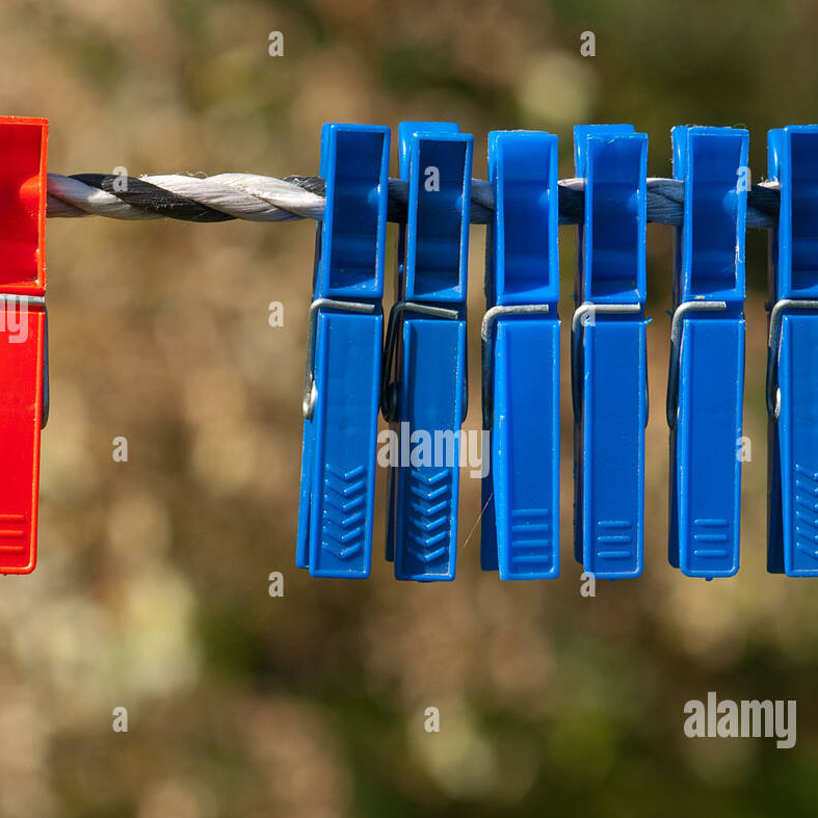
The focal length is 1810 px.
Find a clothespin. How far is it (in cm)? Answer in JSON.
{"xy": [427, 353], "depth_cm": 29.2}
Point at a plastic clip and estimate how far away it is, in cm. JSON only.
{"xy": [9, 349], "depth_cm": 28.9}
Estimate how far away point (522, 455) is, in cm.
29.3
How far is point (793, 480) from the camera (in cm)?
29.8
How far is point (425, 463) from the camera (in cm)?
29.4
